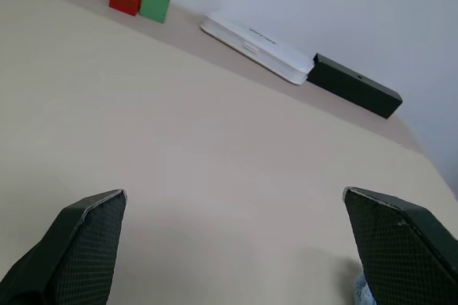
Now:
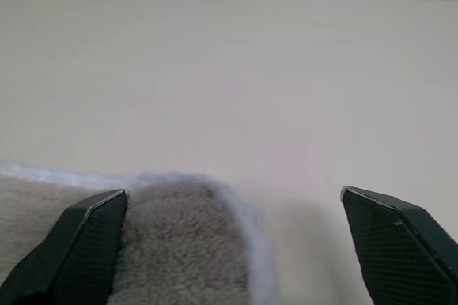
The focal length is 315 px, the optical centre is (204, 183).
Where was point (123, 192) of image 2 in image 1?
on the gripper
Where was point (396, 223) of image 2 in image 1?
on the gripper
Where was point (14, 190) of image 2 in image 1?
out of view
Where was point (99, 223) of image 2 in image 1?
on the gripper
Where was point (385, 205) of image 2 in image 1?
on the gripper
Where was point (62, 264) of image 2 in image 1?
on the gripper
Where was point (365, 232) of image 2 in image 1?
on the gripper
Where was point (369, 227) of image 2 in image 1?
on the gripper
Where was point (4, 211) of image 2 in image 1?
out of view
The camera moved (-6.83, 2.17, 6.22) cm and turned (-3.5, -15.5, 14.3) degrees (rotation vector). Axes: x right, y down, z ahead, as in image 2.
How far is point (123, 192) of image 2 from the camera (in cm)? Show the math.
Same point in image 1: it moves with the camera, so can't triangulate
Depth by eye ~ 9.2 cm
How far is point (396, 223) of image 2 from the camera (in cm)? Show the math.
Same point in image 1: it moves with the camera, so can't triangulate
Depth by eye ~ 7.2 cm
